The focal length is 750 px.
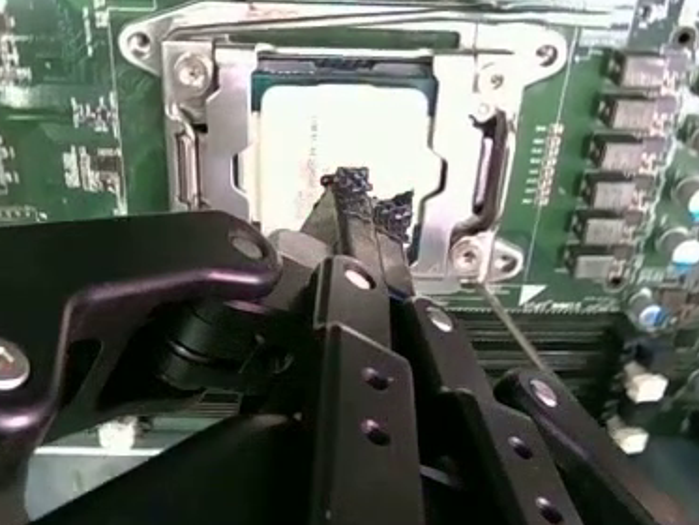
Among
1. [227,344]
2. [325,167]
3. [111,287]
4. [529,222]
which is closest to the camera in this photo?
[111,287]

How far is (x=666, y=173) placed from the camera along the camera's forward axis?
0.20m

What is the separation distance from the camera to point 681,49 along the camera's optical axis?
0.18m

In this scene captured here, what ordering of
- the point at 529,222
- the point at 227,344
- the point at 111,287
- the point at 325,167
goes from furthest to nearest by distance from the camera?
the point at 529,222, the point at 325,167, the point at 227,344, the point at 111,287

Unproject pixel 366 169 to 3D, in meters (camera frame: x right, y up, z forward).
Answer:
(0.004, 0.022, 0.176)

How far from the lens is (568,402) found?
0.399 feet

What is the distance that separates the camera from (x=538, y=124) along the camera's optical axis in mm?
186

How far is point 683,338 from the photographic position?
22.2 cm

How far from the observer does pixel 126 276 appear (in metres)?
0.09

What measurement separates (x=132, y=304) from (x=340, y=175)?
0.08 m

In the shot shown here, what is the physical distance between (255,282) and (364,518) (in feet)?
0.16

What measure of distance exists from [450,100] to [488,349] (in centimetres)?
7.7

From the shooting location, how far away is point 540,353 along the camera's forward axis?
0.22 m

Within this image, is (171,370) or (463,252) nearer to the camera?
(171,370)

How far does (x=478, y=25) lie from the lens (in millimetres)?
171

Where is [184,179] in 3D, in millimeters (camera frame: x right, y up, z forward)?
(-40, 20, 180)

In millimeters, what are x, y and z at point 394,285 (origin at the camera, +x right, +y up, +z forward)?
(8, -4, 135)

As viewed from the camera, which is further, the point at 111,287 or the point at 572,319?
the point at 572,319

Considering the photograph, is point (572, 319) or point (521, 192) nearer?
point (521, 192)

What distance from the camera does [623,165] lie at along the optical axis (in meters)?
0.18

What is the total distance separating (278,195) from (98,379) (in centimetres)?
9.2

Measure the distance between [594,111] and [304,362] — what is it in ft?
0.39

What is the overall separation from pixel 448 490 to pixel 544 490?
11 mm
